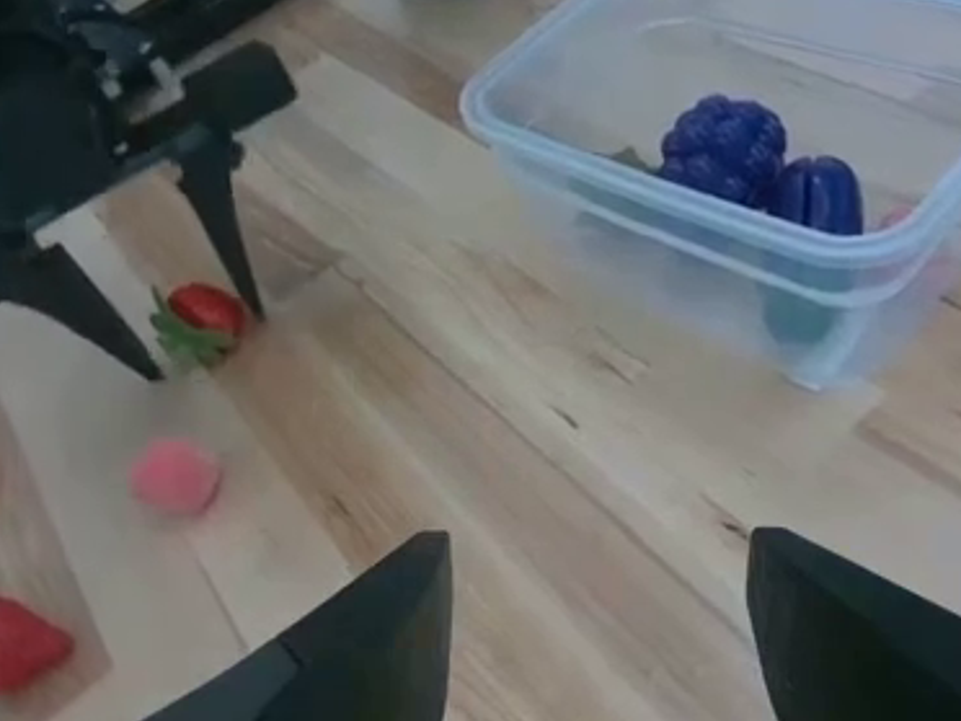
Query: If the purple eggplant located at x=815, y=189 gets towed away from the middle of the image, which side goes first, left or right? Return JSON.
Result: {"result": "right"}
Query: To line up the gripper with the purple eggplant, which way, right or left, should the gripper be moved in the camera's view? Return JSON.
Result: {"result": "right"}
